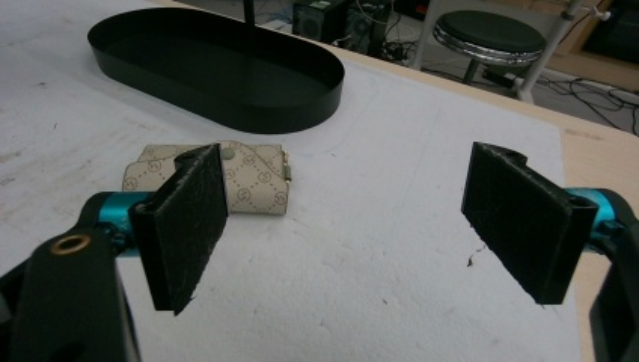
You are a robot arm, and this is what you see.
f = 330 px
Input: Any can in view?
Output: No.
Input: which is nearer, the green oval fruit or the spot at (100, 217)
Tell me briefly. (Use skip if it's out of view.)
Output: skip
